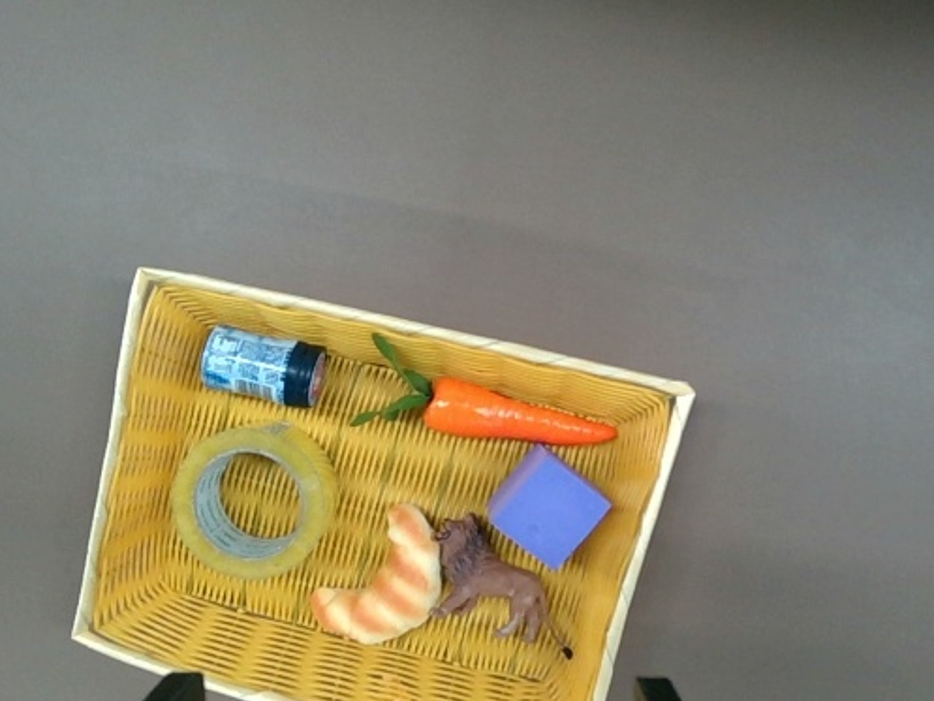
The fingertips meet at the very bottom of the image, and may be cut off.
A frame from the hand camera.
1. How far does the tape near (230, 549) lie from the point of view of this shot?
0.532 metres
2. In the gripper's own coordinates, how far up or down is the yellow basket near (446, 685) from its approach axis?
0.182 metres down
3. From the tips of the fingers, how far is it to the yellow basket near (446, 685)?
0.419 metres
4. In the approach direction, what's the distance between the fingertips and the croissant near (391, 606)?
0.364 metres
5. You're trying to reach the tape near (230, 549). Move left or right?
left
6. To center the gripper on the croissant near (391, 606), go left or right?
left
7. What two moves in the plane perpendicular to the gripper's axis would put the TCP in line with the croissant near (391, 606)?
0.047 metres left; 0.114 metres down
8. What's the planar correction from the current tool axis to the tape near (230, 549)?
0.165 metres left; 0.071 metres down
